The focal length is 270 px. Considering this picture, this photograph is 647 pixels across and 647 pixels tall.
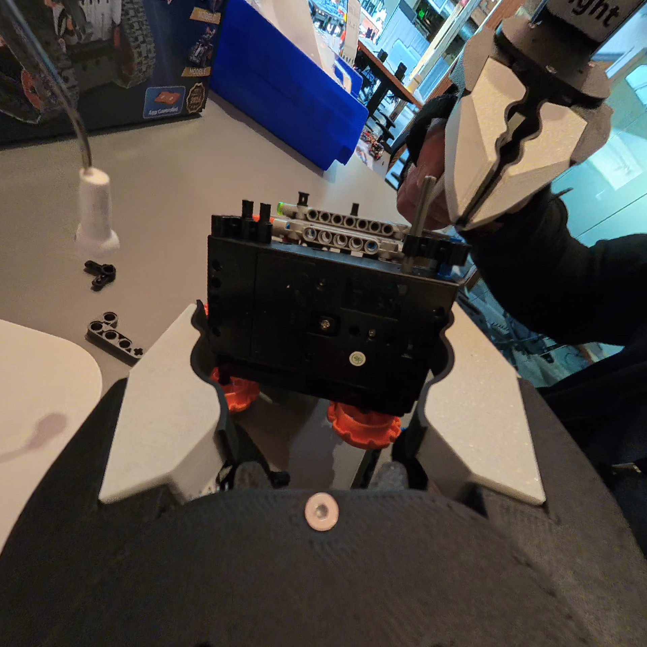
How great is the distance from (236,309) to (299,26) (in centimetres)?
39.3

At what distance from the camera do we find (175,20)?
216 millimetres

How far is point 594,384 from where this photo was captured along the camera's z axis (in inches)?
11.07

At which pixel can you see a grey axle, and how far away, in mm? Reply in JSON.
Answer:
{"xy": [418, 224], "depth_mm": 110}

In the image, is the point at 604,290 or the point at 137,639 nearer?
the point at 137,639

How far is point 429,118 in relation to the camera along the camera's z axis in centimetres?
16.9

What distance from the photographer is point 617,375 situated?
0.27 metres

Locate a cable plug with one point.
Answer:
(95,210)

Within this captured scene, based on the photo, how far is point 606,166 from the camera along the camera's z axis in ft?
9.92

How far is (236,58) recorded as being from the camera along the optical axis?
33.8cm

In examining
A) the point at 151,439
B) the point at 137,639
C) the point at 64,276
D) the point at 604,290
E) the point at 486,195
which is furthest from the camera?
the point at 604,290

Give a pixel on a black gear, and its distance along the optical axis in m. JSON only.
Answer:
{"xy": [436, 250], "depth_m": 0.113}

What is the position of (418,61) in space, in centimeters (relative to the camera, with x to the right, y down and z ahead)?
(152.1, -419.1, 433.7)

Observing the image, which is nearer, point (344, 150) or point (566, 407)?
point (566, 407)

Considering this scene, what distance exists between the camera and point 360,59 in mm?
2150

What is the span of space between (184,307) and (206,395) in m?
0.13

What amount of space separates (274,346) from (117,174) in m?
0.21

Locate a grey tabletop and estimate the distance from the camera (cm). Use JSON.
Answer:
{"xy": [168, 182], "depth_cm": 23.6}

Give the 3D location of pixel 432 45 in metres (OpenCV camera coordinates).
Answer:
(1.764, -4.491, 4.393)

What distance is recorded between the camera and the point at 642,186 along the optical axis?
8.952ft

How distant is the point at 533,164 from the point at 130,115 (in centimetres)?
30.4
